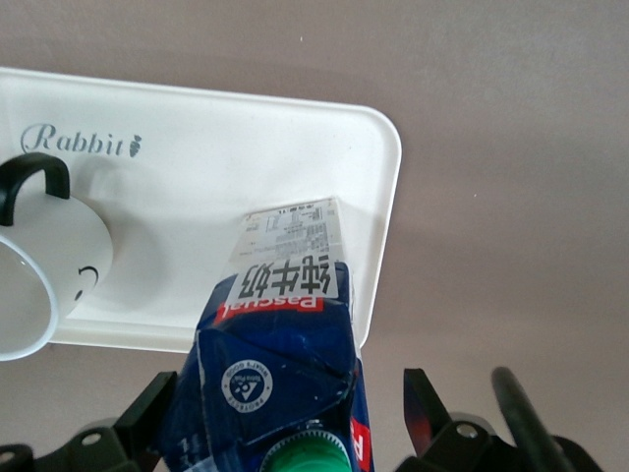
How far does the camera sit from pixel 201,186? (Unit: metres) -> 0.288 metres
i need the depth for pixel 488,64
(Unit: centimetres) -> 26.3 centimetres
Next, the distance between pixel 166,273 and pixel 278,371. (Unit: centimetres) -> 22.9 centimetres
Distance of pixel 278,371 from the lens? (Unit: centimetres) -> 11.6 centimetres
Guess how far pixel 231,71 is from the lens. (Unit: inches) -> 10.3 inches
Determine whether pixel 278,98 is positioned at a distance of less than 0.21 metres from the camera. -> No
